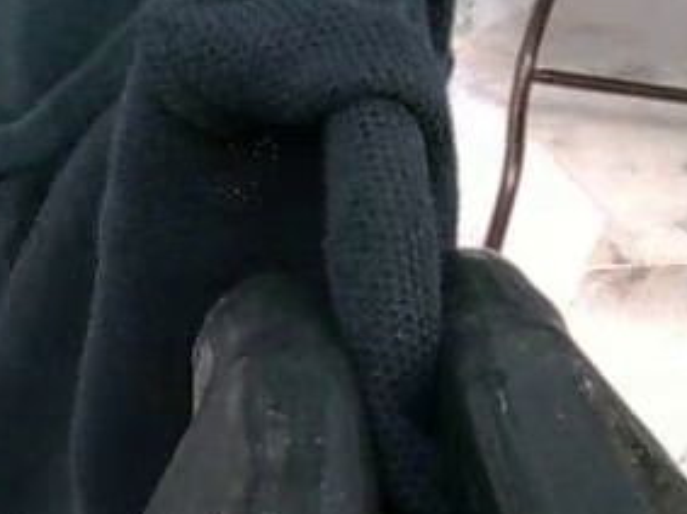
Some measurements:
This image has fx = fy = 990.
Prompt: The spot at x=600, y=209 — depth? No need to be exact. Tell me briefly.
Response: The camera sees the spot at x=600, y=209 at a depth of 119 cm.

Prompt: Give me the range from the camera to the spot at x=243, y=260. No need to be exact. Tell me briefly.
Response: The spot at x=243, y=260 lies at roughly 10 cm from the camera.

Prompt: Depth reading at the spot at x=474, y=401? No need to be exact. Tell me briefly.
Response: The estimated depth of the spot at x=474, y=401 from the camera is 7 cm.

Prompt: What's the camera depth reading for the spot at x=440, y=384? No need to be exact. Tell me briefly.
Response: Along the camera's viewing axis, the spot at x=440, y=384 is 7 cm out.

